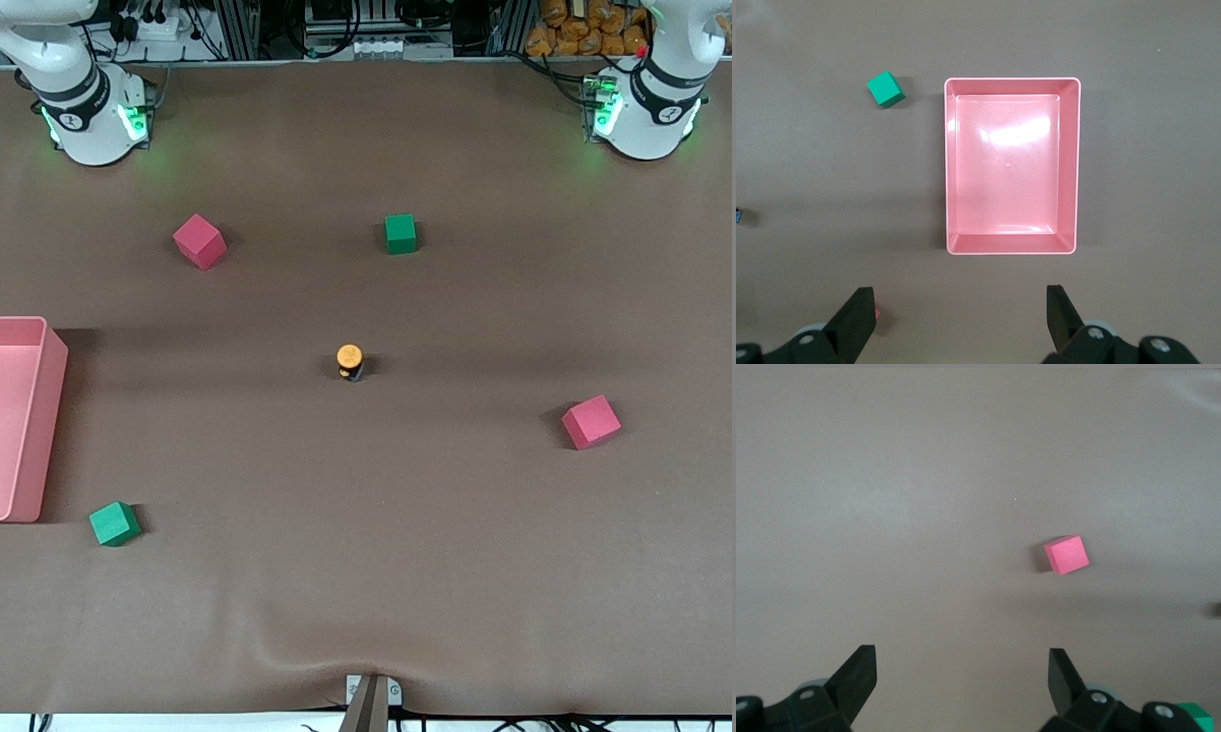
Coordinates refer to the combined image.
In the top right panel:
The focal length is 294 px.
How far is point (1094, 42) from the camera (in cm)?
59.4
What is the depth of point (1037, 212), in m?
0.636
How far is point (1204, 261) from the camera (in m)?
0.643
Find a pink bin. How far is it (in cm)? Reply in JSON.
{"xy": [1010, 250], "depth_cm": 55.9}
